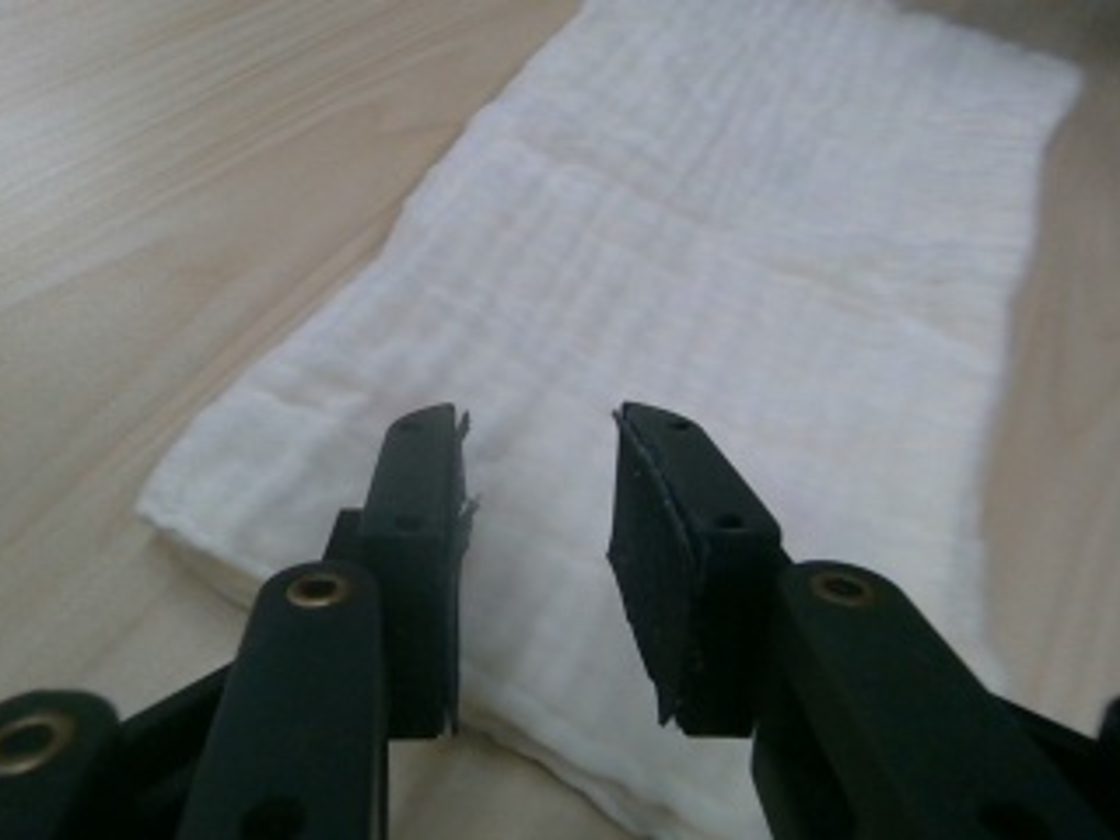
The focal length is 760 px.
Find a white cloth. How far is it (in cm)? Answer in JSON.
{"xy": [708, 236], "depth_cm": 19.6}
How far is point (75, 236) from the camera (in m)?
0.172
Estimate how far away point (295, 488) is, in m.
0.144
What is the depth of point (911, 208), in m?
0.213
